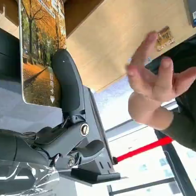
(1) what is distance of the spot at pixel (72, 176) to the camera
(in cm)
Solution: ~112.0 cm
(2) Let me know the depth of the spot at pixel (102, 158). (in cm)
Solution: ~129.5 cm
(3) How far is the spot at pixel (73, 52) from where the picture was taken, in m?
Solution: ~0.479 m
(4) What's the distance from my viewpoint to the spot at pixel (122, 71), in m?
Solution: ~0.636 m
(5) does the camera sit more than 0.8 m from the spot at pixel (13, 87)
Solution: Yes
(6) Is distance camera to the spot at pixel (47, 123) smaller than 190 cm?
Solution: No
